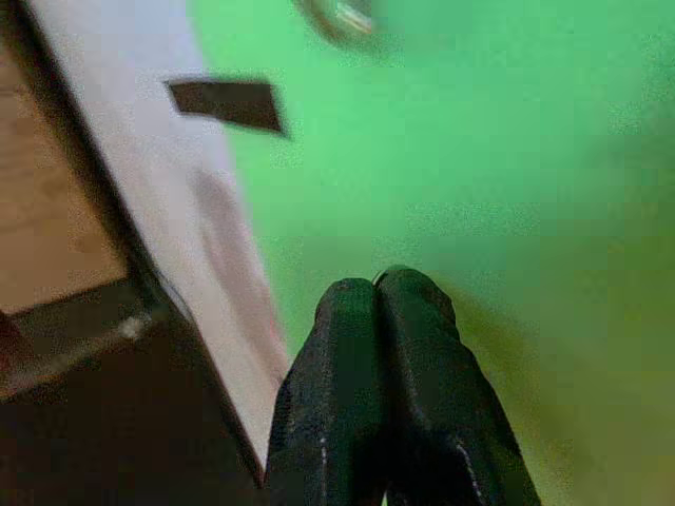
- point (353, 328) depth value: 7 cm
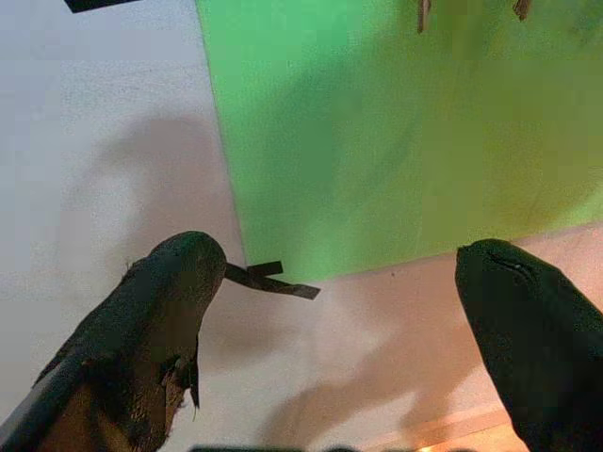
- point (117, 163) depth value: 24 cm
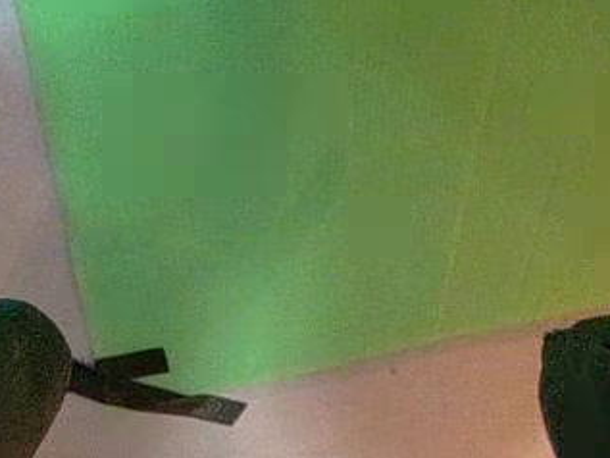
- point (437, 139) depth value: 30 cm
